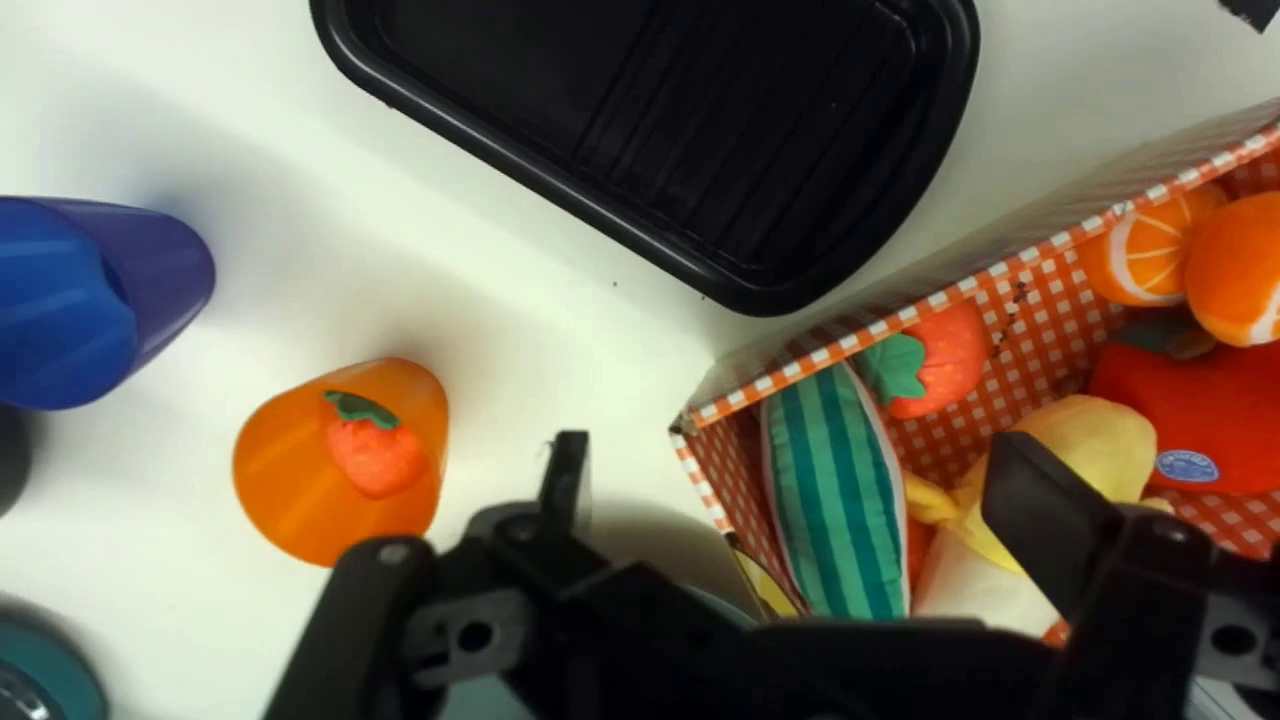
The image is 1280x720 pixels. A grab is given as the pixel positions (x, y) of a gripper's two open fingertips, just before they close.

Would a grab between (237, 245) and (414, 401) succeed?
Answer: No

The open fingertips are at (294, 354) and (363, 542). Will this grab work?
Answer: Yes

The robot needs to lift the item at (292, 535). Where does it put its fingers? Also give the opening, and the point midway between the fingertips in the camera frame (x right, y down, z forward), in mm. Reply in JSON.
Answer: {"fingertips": [[300, 363], [459, 488]], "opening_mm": 90, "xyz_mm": [-119, 30, 334]}

